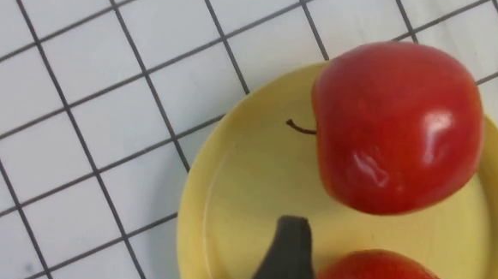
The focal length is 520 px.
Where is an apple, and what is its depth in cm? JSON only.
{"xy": [397, 106], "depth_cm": 19.4}
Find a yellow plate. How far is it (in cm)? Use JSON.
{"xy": [254, 173], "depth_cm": 28.3}
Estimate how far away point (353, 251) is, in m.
0.281
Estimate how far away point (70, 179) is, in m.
0.290
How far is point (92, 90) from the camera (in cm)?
28.9
